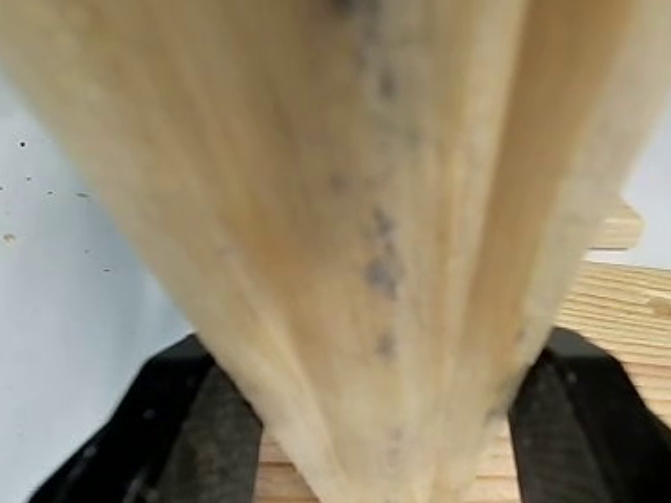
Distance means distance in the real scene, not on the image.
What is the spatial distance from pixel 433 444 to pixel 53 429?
5.85 inches

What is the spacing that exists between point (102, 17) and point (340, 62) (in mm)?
17

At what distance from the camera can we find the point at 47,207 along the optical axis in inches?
10.06

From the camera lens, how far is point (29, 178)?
266 mm

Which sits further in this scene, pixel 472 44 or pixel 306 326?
pixel 306 326

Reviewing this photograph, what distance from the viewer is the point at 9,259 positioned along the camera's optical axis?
0.234m

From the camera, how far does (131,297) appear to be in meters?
0.226

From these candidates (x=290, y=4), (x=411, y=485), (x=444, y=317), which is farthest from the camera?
(x=411, y=485)

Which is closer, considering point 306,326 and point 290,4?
point 290,4

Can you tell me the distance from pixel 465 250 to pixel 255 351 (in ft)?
0.094

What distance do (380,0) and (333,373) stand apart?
44 mm

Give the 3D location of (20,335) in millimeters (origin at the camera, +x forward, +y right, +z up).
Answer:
(211, -111, -31)

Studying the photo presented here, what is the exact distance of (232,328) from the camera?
0.065 m

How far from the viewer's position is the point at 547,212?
0.054m

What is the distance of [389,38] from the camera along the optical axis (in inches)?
1.66

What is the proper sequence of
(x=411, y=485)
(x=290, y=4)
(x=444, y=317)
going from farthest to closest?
(x=411, y=485) > (x=444, y=317) > (x=290, y=4)

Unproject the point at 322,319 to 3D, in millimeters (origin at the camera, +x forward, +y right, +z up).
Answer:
(62, -1, -8)

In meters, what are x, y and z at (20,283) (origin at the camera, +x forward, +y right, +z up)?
(0.227, -0.118, -0.013)

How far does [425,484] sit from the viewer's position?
10.3 centimetres

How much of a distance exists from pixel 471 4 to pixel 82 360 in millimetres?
200

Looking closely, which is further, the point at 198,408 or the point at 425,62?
the point at 198,408

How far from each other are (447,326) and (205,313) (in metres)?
0.028

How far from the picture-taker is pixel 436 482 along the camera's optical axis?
0.340 ft
